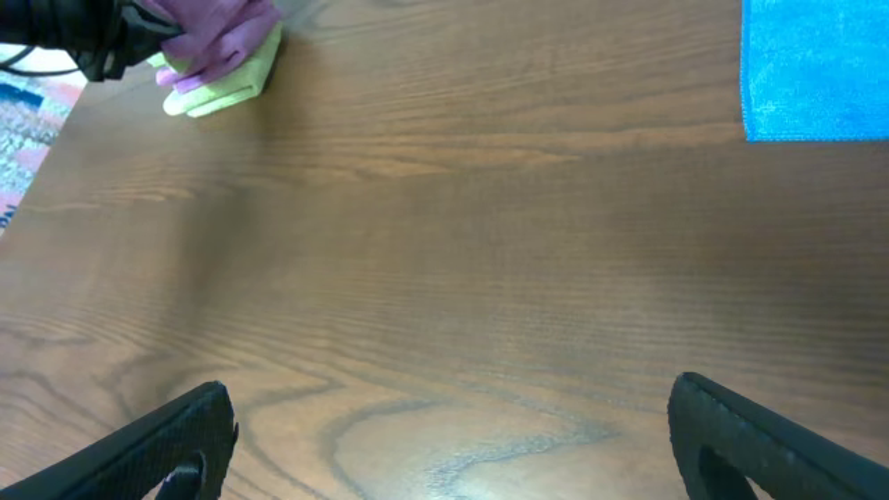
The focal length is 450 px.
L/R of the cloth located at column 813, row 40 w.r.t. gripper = right
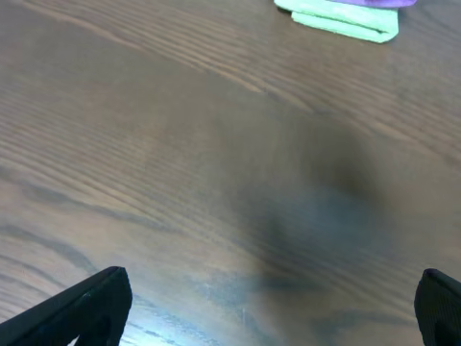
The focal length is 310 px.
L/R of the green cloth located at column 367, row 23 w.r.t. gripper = right
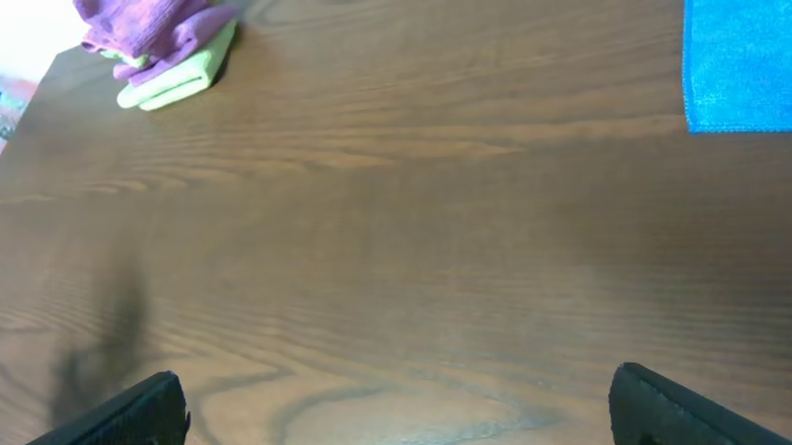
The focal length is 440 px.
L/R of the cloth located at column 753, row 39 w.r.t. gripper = right
